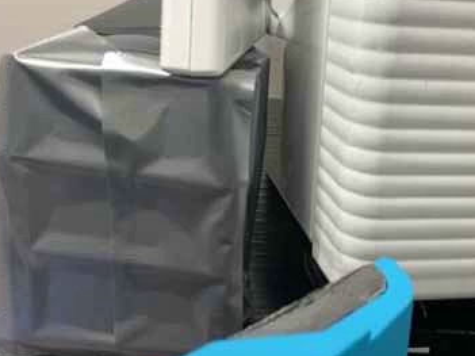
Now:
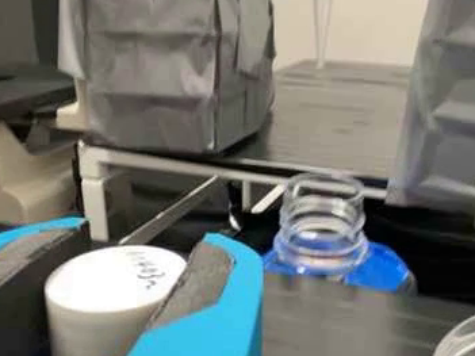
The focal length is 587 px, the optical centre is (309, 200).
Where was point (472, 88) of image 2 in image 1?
[77, 216]
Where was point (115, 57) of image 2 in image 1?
out of view
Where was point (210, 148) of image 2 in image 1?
out of view
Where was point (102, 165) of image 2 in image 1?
out of view
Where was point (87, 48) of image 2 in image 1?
out of view
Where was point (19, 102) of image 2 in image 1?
out of view
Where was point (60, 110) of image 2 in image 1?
out of view
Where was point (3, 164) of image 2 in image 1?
out of view
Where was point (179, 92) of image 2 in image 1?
out of view
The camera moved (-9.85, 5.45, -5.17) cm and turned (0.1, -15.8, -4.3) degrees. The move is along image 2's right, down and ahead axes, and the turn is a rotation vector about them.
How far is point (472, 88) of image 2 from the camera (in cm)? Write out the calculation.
Same point in image 1: (77, 216)
Lens distortion: small
Corrected for the turn = (77, 216) rotated by (-0.1, 15.8, 4.3) degrees = (249, 205)
Parallax in x = 249 - 472 = -223 px
Pixels from centre = 249 - 309 = -60 px
Depth = (focal length × move right - pixels from centre × move ahead) / parallax = (587 × (-9.85) - (-60) × (-5.17)) / (-223) = (-5781.95 - 310.2) / (-223) = -6092.15 / (-223) = 27.3 cm
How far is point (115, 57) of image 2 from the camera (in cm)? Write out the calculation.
Same point in image 1: out of view, so can't triangulate
Estimated depth ≈ 35.5 cm
